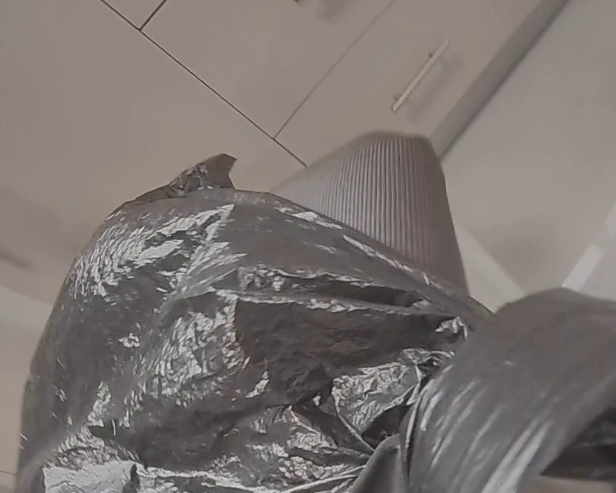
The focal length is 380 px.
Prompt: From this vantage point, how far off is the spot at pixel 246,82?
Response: Somewhere near 48.7 centimeters.

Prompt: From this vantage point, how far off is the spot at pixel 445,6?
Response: Somewhere near 53.7 centimeters.

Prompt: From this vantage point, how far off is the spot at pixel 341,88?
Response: Somewhere near 54.4 centimeters.

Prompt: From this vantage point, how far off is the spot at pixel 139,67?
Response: Somewhere near 42.6 centimeters.

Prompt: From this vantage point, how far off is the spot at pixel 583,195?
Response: Somewhere near 50.0 centimeters.

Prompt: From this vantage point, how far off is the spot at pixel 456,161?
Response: Somewhere near 72.4 centimeters.

